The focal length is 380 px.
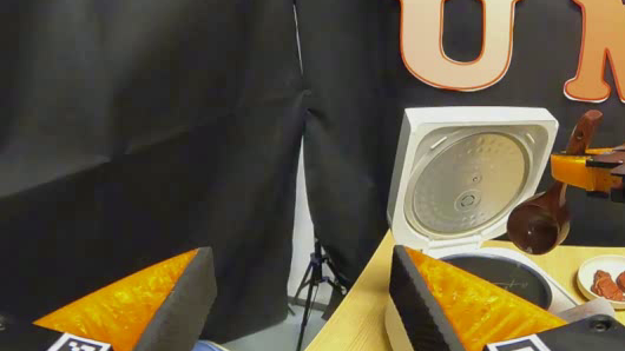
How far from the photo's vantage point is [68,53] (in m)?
0.456

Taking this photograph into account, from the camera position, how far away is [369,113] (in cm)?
103.5

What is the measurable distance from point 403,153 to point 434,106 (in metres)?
0.514

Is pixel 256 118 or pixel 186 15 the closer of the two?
pixel 186 15

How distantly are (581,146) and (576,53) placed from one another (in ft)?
2.014

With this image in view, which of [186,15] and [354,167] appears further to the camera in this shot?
[354,167]

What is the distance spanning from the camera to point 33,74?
415 millimetres

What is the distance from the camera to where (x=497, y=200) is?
1.626 feet

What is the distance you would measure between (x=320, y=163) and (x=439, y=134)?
2.391 feet

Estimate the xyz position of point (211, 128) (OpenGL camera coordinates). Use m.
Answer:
(-0.215, 0.108, -0.776)

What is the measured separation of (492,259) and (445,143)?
24.7 cm

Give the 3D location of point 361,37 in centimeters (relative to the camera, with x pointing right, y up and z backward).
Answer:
(13.5, 42.0, -94.5)

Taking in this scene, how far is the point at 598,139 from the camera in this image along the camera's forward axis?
711mm

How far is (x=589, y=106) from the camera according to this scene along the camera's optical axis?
695mm

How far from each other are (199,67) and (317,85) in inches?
16.63

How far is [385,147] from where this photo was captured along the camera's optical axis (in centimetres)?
105.2

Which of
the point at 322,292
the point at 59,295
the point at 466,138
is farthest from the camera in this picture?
the point at 322,292

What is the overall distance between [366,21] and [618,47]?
26.33 inches

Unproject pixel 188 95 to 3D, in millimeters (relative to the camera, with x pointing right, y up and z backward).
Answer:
(-245, 170, -694)

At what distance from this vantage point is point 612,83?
64.3cm

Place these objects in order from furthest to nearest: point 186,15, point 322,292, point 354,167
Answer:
point 322,292 → point 354,167 → point 186,15

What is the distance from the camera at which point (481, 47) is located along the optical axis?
0.774 meters

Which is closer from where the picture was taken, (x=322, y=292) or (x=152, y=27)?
(x=152, y=27)
